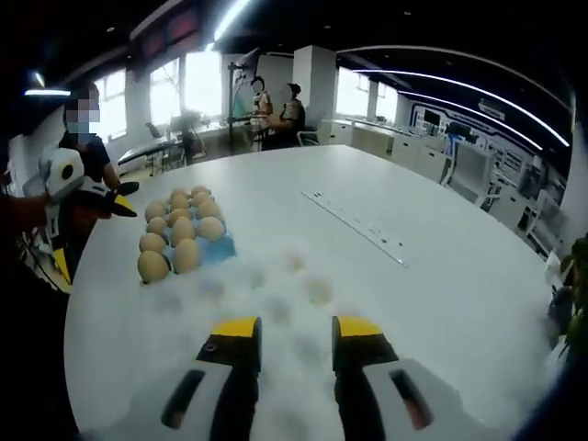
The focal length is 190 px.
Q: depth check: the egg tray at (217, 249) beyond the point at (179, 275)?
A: Yes
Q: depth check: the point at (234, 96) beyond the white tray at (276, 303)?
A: Yes
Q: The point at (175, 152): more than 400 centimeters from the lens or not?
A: No
